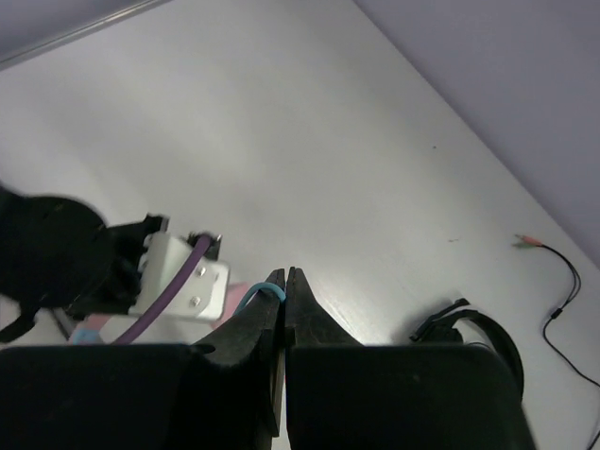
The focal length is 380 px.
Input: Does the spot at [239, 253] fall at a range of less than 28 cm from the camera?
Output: No
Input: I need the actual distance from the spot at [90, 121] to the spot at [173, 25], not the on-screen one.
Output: 23.0 cm
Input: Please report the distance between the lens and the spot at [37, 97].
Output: 57.5 cm
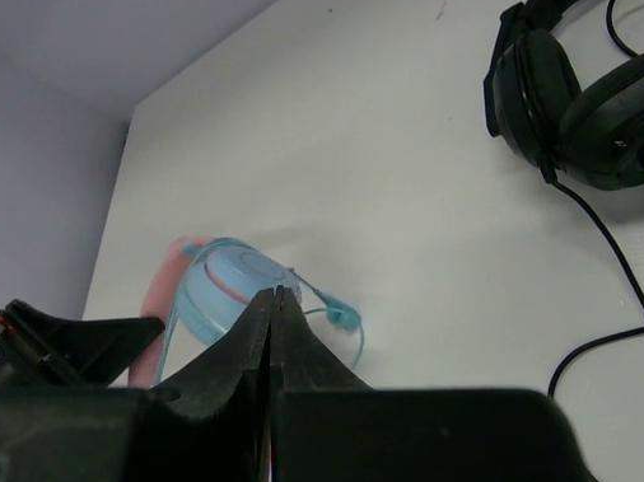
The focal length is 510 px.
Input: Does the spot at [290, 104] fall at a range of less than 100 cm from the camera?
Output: Yes
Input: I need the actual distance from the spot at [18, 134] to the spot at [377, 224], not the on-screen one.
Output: 72.6 cm
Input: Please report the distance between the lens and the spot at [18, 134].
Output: 84.2 cm
